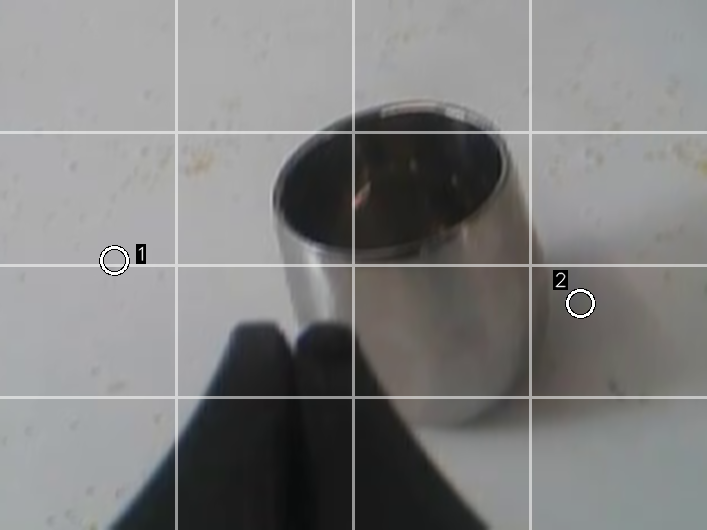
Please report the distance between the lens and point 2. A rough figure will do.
Approximately 36 cm
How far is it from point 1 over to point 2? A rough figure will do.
Approximately 18 cm
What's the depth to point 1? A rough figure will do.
Approximately 43 cm
